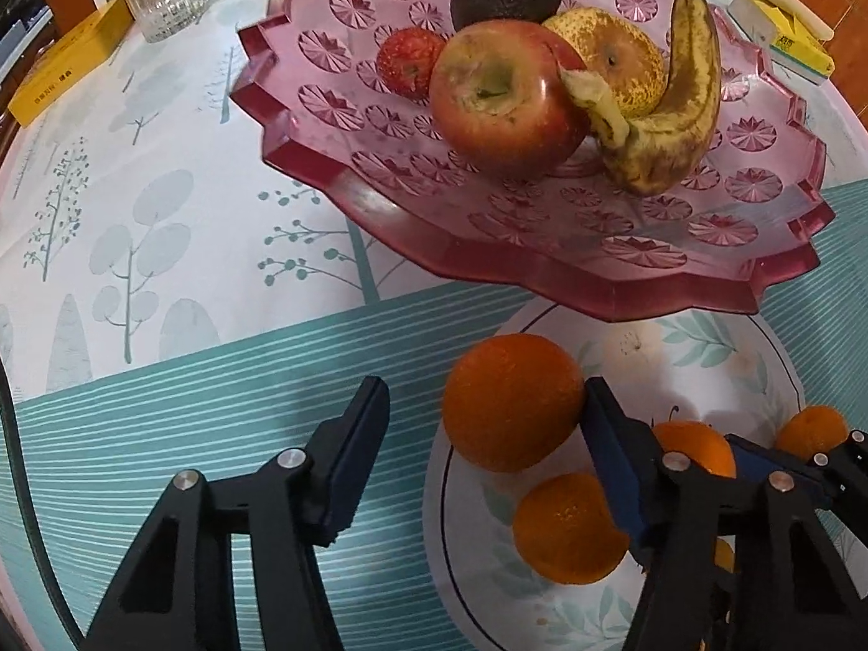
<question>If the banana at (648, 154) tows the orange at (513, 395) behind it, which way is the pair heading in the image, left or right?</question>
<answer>Right</answer>
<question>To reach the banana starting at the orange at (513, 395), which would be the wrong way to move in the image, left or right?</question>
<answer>Left</answer>
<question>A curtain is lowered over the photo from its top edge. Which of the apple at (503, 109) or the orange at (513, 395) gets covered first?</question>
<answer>The apple</answer>
